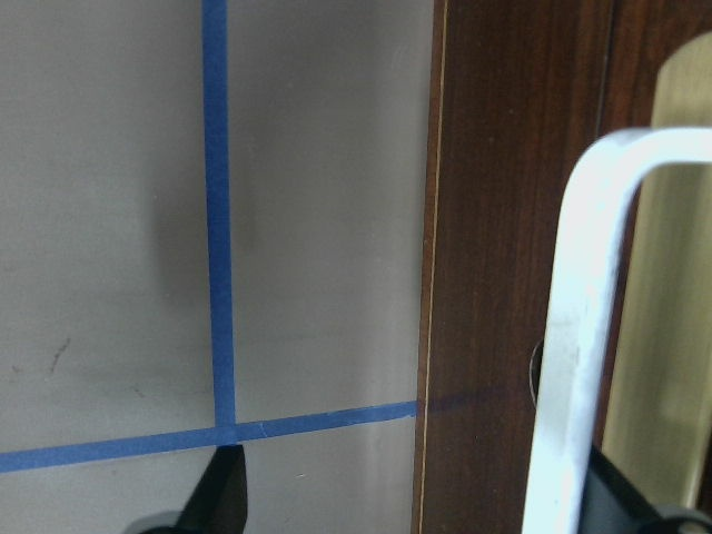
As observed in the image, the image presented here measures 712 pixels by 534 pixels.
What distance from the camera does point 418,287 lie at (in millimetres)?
279

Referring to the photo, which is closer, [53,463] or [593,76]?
[593,76]

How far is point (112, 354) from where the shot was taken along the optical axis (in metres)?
0.237

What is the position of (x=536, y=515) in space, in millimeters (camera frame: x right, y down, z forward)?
(48, 66, 138)

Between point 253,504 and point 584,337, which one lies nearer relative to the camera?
point 584,337

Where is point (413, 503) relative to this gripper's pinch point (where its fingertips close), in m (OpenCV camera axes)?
(0.020, 0.084, 0.150)

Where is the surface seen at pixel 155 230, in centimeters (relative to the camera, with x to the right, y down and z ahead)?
(-9.1, -1.7, 23.0)

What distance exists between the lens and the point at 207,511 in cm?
11.2

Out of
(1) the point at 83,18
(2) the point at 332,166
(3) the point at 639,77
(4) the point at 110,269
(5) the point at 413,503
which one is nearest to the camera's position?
(3) the point at 639,77

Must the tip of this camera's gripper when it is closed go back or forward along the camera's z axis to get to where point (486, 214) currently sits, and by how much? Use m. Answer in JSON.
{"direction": "forward", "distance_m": 0.060}

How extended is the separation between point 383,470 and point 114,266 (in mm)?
184

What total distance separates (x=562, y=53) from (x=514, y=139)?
0.118 feet

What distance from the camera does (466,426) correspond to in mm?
250

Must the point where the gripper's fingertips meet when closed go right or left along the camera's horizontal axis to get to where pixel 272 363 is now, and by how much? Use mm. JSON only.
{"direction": "left", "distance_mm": 57}

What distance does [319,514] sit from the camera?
29.3 cm

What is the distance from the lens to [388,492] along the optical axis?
305mm

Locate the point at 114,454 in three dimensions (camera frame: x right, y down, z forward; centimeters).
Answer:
(-11.8, 8.9, 24.7)

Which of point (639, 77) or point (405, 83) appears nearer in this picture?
point (639, 77)

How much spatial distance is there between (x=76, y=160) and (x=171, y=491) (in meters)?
0.166

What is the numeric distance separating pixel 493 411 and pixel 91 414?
184 mm

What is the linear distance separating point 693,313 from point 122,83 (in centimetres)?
21.6

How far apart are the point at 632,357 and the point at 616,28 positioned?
0.094 metres

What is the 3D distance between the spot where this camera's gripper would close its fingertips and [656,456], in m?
0.071

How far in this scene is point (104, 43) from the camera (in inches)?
8.14

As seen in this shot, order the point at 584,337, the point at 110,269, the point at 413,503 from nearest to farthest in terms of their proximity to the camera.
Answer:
the point at 584,337 → the point at 110,269 → the point at 413,503

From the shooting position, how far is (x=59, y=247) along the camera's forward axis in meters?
0.219

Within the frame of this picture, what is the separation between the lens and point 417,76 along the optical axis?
0.251 meters
